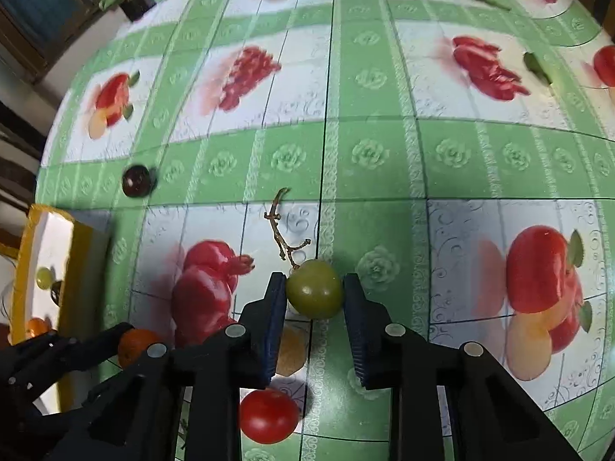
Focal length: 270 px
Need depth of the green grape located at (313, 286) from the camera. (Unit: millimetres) 113 mm.
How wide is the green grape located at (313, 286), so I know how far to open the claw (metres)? 0.025 m.
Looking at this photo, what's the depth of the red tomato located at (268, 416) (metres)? 0.094 m.
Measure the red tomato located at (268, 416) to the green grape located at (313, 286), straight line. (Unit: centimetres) 6.8 cm.
